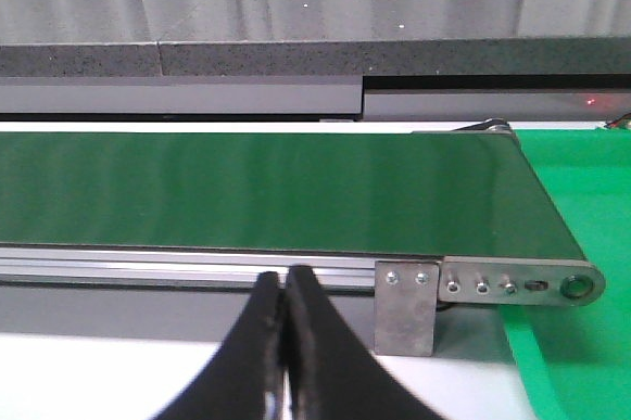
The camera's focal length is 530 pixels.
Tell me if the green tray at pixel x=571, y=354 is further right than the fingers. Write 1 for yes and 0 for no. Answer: 1
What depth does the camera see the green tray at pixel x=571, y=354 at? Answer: Its depth is about 30.9 cm.
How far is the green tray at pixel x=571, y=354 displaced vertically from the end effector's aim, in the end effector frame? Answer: Nudge it 14.0 cm down.
